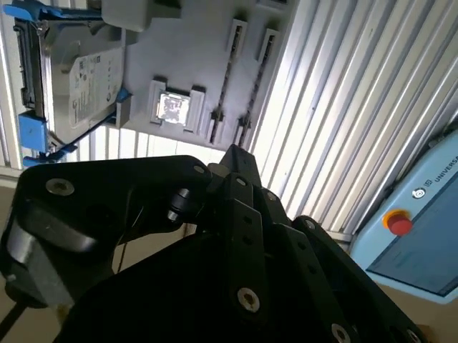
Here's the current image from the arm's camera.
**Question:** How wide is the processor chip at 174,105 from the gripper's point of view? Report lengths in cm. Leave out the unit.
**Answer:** 3.6

